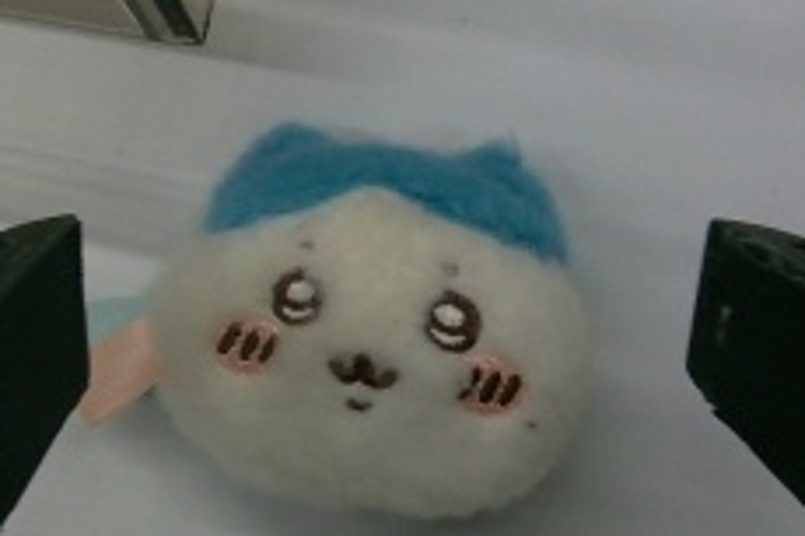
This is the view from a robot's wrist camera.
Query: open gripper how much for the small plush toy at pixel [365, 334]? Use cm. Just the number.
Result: 6.0
